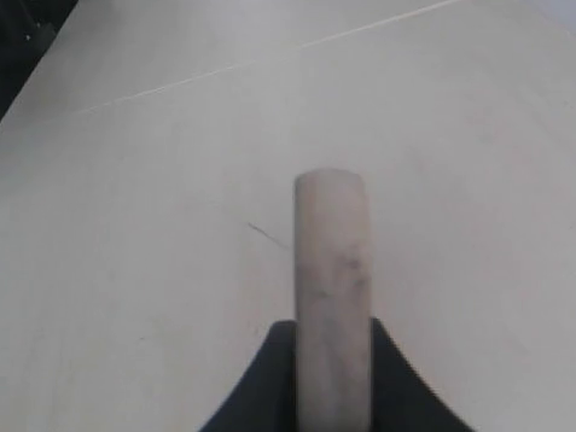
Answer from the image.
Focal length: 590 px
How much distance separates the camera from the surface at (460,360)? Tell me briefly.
Close to 34.2 cm.

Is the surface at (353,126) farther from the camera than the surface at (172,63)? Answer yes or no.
No.

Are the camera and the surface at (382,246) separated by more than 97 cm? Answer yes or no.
No.

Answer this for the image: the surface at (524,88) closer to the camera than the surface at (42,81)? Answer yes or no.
Yes.

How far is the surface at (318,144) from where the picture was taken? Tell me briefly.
Looks like 57.1 cm.

